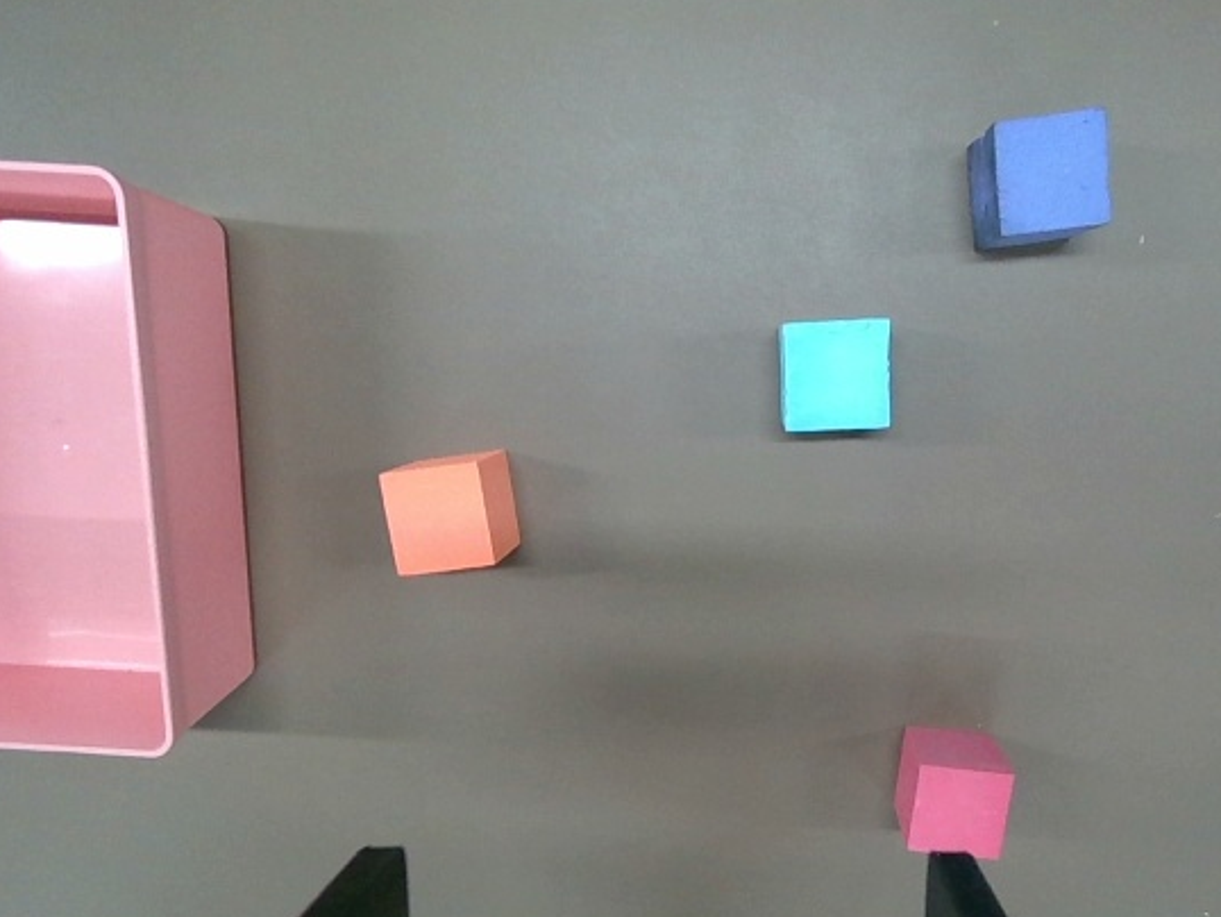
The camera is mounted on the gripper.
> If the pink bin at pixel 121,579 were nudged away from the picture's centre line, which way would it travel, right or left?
Left
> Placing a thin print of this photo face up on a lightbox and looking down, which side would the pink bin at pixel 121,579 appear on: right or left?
Left
